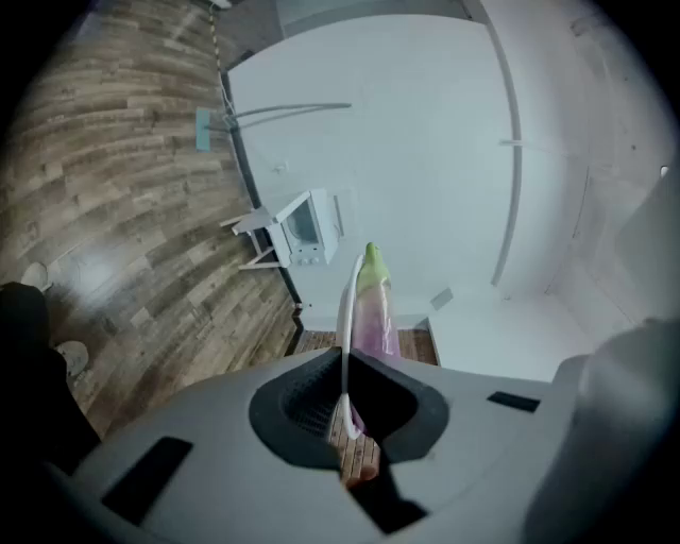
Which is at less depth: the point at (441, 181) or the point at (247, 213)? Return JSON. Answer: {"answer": "point at (441, 181)"}
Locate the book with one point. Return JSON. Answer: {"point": null}
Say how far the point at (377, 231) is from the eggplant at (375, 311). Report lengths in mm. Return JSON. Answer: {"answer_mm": 1110}
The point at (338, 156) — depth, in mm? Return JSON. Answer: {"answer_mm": 914}
